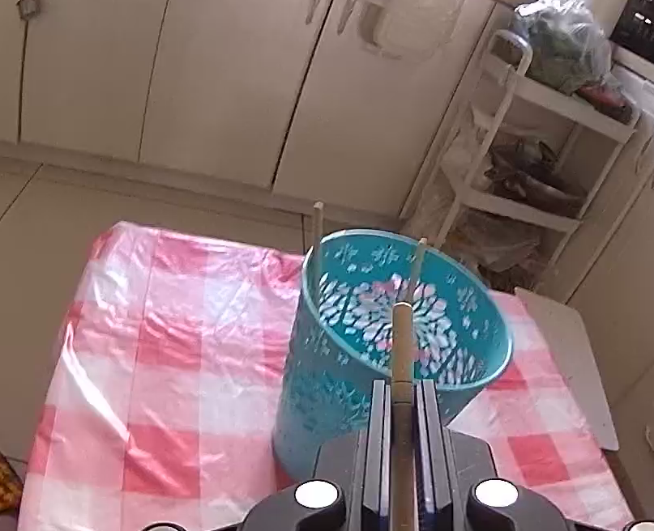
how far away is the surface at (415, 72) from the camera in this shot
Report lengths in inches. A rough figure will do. The depth is 44 in.
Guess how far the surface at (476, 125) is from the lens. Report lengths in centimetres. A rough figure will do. The camera is 105 cm from the surface at (476, 125).
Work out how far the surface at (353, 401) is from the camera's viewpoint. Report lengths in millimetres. About 258 mm from the camera.
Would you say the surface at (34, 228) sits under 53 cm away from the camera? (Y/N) N.
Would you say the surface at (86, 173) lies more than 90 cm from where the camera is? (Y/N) Y.
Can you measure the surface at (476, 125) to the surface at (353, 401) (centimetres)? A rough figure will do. 94 cm or so.
